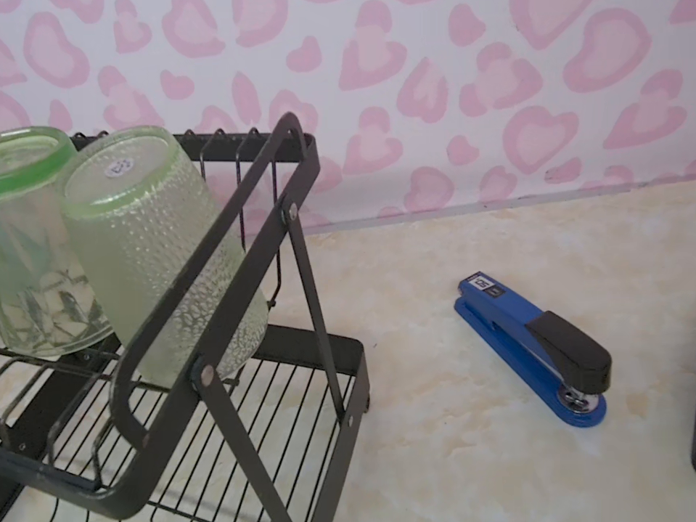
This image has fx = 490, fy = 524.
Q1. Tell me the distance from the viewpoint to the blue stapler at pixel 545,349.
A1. Approximately 37.4 cm.

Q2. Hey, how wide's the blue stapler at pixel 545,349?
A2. About 6.0 cm across.

